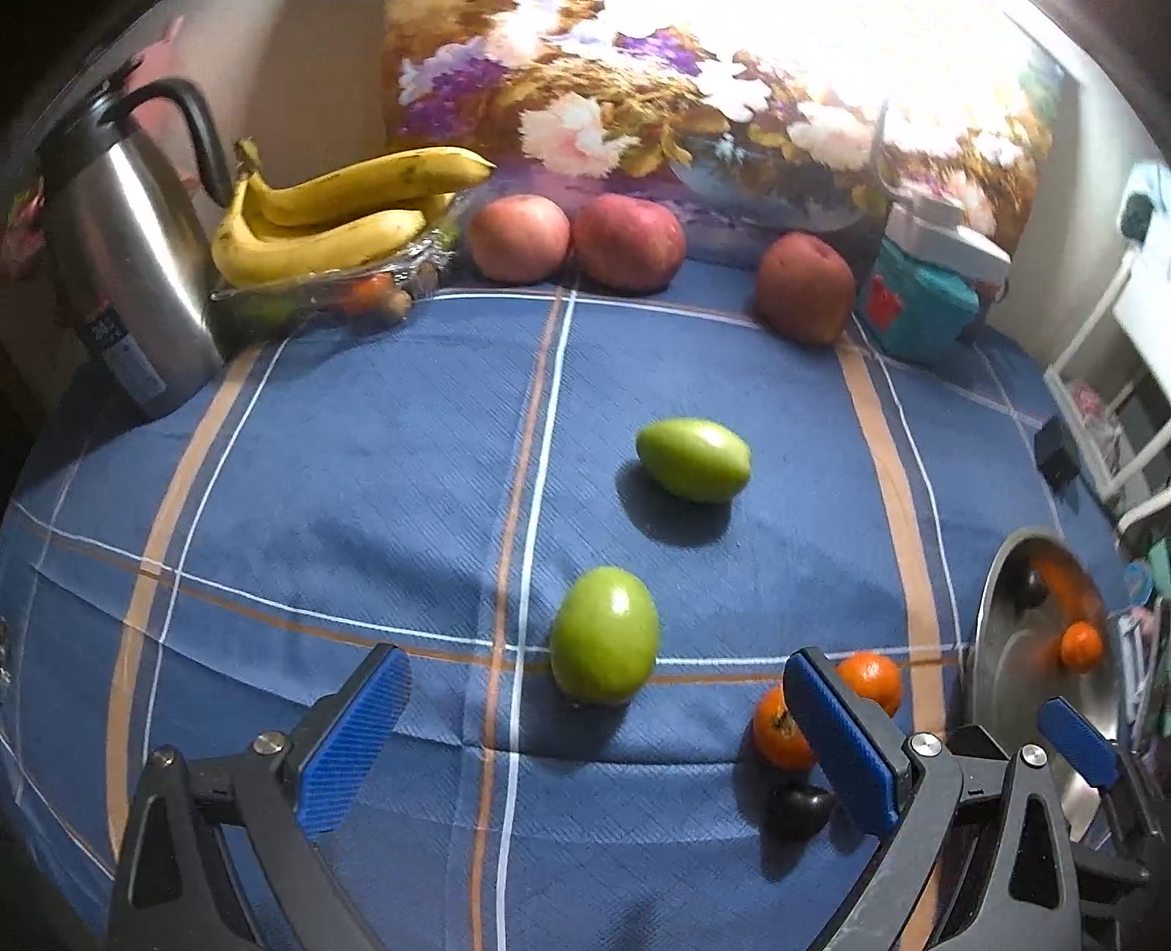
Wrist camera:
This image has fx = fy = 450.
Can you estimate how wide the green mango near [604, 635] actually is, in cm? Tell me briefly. The green mango near [604, 635] measures 3.8 centimetres across.
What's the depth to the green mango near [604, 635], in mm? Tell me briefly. From where the picture was taken, the green mango near [604, 635] is about 143 millimetres away.
